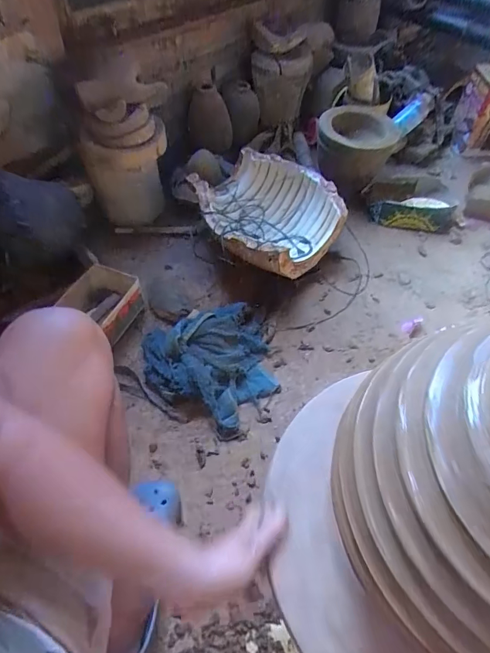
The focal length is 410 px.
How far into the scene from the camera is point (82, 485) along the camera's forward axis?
1.252 feet

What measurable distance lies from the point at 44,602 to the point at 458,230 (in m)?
1.20

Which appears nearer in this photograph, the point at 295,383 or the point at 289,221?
the point at 295,383

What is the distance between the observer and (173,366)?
82.4 centimetres

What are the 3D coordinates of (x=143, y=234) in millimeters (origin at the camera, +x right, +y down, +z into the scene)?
(-277, -253, 1118)

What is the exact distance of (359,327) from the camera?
944mm

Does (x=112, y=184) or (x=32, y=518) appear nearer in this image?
(x=32, y=518)

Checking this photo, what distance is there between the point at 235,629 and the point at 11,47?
3.686 feet

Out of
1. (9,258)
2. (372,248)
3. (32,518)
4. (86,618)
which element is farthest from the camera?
(372,248)

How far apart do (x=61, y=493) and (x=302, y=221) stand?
861mm

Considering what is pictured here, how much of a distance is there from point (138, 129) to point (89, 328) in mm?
645

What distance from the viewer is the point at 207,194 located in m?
1.01

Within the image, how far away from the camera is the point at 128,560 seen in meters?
0.39

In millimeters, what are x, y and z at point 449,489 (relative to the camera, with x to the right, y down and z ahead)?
(123, 98, 247)

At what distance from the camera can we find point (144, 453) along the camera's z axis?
784 mm

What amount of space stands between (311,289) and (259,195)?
0.30 m

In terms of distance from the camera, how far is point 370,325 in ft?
3.10

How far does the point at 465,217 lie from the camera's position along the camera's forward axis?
1.18 meters

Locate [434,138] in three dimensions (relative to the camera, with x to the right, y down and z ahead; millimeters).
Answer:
(615, -611, 1324)

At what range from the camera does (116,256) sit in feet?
3.47

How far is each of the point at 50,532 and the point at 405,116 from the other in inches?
53.90

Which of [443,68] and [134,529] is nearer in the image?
[134,529]

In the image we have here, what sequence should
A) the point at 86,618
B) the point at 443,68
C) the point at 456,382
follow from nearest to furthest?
the point at 456,382, the point at 86,618, the point at 443,68
